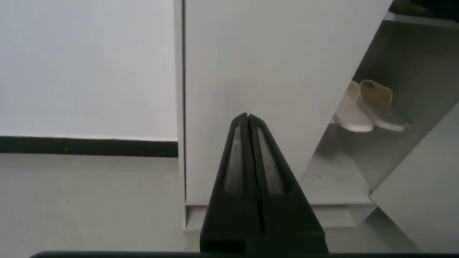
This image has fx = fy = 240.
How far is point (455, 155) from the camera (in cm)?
41.1
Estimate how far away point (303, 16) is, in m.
0.265
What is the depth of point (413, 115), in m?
0.490
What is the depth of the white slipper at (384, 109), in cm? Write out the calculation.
True size ~ 13.7 cm
Opposite edges: (361, 82), (403, 130)
Apparent size = sqrt((403 - 361)**2 + (130 - 82)**2) = 64 px
Depth = focal length * true size / apparent size = 240 * 13.7 / 64 = 51.4 cm
